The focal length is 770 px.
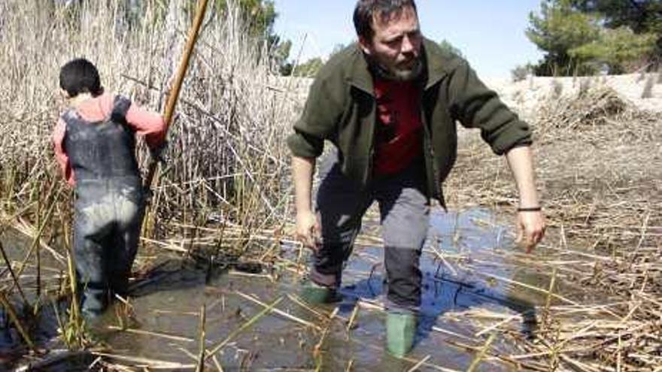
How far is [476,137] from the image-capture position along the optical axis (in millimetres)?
13078

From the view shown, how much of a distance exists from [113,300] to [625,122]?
373 inches

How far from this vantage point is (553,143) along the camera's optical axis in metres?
11.2

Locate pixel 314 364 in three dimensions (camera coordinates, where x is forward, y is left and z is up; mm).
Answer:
(3176, 70, -739)

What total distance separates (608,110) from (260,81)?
26.3 ft

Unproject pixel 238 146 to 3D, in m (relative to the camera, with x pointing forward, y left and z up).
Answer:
(5.45, 0.66, 0.28)

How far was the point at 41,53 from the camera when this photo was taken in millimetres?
5820

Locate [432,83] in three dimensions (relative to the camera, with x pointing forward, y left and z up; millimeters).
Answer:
(3135, -412, 420)

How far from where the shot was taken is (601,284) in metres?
4.59

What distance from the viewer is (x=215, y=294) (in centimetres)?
409

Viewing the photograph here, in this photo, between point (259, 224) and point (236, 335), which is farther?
point (259, 224)

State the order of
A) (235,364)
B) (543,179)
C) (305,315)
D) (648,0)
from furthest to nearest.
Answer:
1. (648,0)
2. (543,179)
3. (305,315)
4. (235,364)

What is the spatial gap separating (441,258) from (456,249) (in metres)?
0.62

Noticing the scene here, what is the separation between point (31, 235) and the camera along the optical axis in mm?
4922

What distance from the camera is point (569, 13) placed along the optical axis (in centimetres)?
3347

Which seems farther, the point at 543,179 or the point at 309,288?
the point at 543,179

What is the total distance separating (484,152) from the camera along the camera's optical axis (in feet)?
37.5

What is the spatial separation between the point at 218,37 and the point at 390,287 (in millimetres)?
2734

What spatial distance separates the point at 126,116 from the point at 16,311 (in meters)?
1.01

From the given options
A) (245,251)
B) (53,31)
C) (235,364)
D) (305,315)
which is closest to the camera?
(235,364)

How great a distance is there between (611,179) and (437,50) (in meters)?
5.48

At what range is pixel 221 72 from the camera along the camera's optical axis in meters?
5.39

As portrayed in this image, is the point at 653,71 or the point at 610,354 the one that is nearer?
the point at 610,354
